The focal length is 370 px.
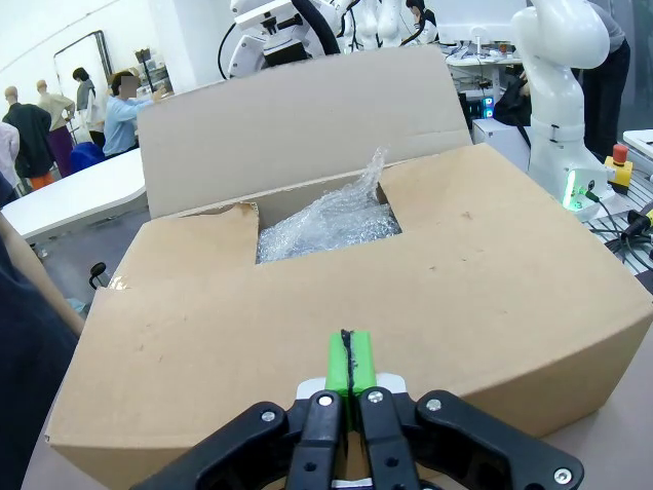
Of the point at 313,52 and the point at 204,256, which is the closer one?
the point at 204,256

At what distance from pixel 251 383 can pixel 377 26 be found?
8.346 ft

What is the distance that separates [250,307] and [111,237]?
3016mm

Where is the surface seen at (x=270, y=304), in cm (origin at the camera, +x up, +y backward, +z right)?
(-3.3, -20.5, -3.1)

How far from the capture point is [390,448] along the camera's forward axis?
0.256 feet

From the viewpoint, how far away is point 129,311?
0.225 meters

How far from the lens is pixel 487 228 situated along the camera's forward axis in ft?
0.747

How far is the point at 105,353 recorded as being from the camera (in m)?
0.195

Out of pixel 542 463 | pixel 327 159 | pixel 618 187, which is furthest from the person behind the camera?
pixel 618 187

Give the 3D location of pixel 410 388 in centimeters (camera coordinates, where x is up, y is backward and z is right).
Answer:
(-6.1, -14.6, 3.5)

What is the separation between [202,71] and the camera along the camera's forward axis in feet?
11.592

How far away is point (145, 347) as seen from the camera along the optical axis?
0.196 meters

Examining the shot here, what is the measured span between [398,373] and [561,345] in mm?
80

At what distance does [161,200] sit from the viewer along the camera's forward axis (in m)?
0.355

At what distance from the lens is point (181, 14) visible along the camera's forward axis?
3034 mm

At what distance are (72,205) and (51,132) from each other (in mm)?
3848

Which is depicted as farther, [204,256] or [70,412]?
[204,256]
